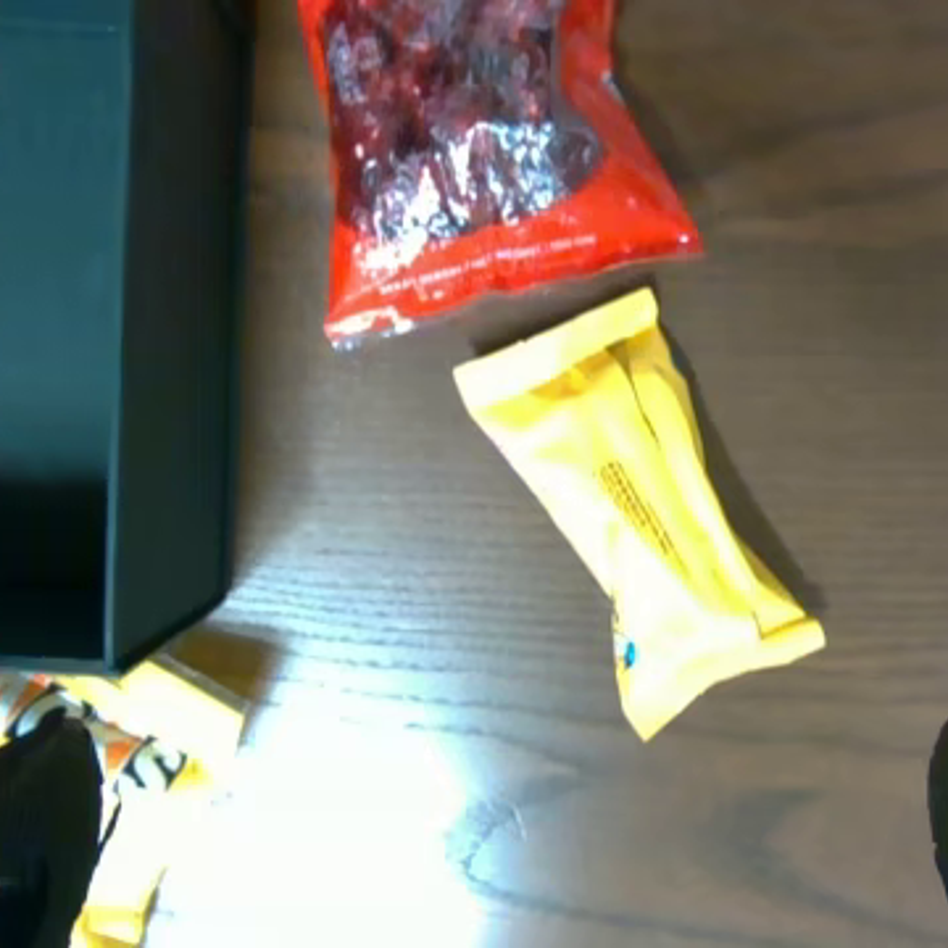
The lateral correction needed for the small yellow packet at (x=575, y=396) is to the right.
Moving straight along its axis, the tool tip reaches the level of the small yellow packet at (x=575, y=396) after 16.6 cm.
